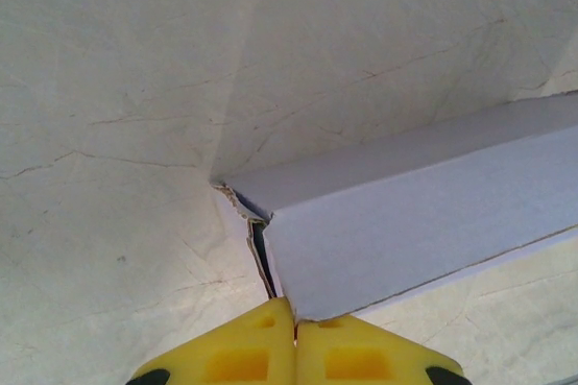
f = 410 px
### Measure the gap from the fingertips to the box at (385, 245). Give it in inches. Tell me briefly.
The gap from the gripper tips to the box at (385, 245) is around 1 inch.

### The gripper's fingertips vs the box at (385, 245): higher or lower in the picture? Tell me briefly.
The gripper's fingertips are lower in the picture.

